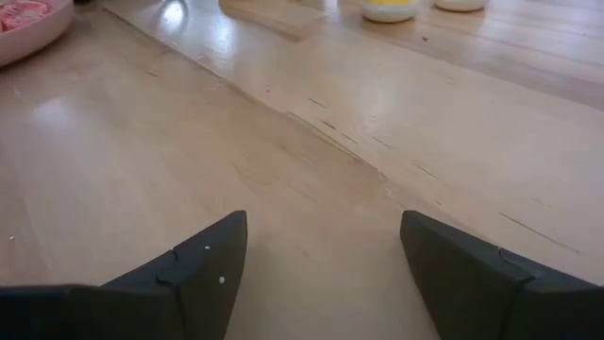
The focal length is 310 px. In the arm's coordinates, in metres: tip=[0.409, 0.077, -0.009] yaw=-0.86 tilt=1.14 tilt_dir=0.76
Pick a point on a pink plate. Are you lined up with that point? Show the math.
Pink plate: at (28, 38)
Spot straight below the gripper: (331, 238)
Gap right in the image ≈ -0.241 m
Gap up in the image ≈ 0.194 m
Image right, in the arm's axes = (cos(yaw), sin(yaw)) = (cos(-0.86), sin(-0.86)) = (0.652, -0.758)
Image up, in the arm's axes = (-sin(yaw), cos(yaw)) = (0.758, 0.652)
Move = gap right × image right + gap up × image up = -0.241 × (0.652, -0.758) + 0.194 × (0.758, 0.652) = (-0.010, 0.309) m
New position = tip + move = (0.409, 0.077) + (-0.010, 0.309) = (0.399, 0.386) m
Length of the move = √((-0.010)² + 0.309²) = 0.309 m
Lined up (within 0.02 m)? 0.309 ≥ 0.02, so no
